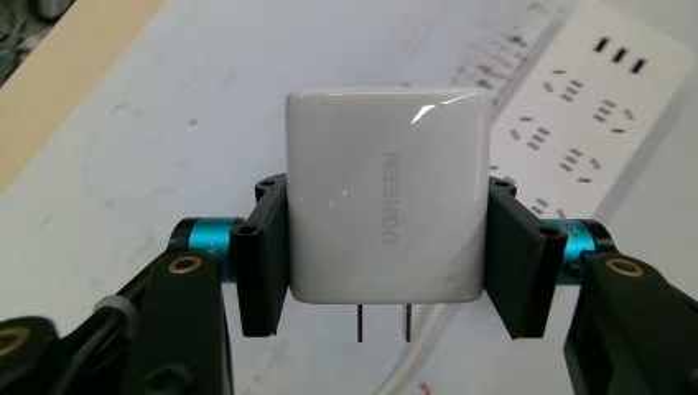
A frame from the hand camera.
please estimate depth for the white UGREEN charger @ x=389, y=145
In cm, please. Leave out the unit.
8.9
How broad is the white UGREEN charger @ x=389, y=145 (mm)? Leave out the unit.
51
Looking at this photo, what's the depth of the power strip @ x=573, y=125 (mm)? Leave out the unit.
241
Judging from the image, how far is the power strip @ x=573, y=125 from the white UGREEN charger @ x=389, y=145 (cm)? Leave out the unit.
21.2
